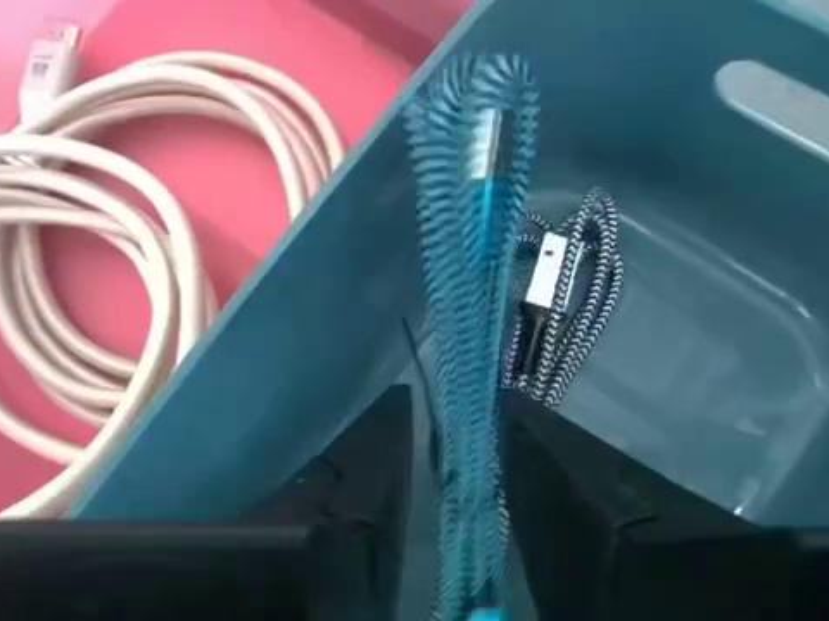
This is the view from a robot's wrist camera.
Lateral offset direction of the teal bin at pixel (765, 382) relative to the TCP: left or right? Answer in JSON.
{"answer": "right"}

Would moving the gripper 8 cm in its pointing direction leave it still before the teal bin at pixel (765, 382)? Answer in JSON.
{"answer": false}

